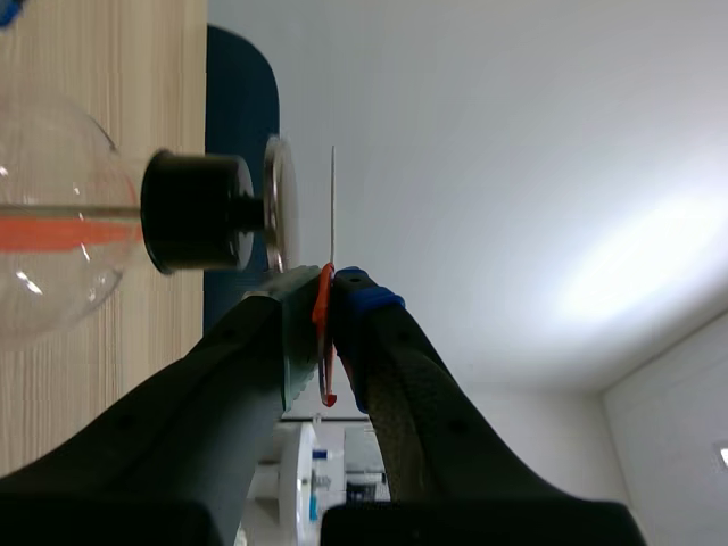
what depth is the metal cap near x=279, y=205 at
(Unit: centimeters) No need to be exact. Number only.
13

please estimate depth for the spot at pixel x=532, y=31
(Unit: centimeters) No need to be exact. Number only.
89

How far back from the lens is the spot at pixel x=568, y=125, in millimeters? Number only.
1069

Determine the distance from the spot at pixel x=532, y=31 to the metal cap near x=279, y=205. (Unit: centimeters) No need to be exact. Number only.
97

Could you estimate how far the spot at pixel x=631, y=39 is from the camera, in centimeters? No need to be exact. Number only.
90

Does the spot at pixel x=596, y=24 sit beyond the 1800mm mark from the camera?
no

